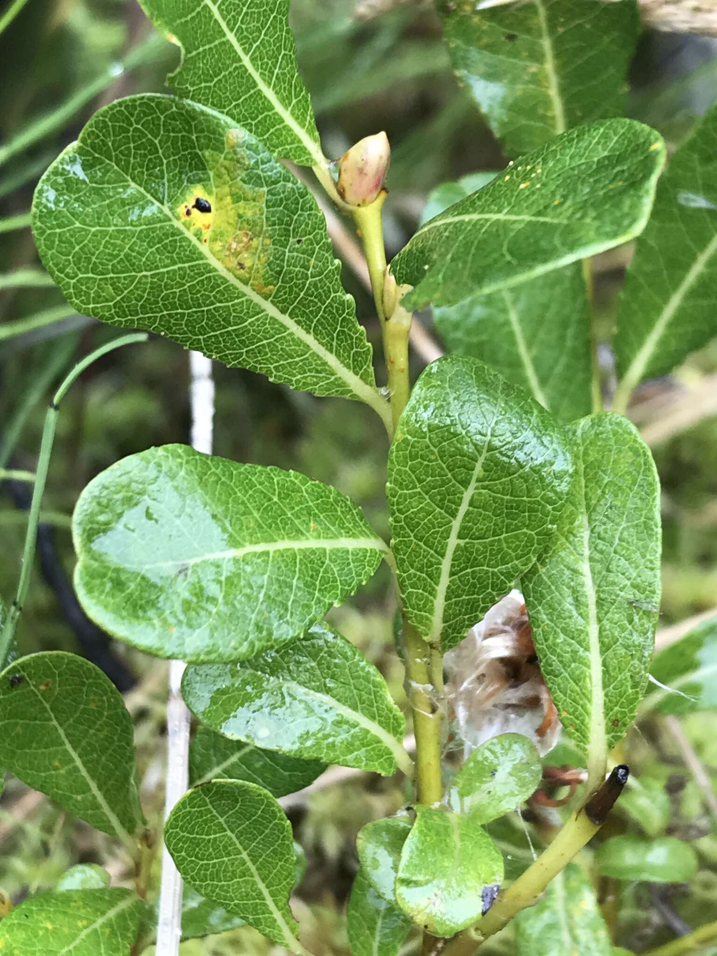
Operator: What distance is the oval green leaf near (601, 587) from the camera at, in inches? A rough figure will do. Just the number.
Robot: 3
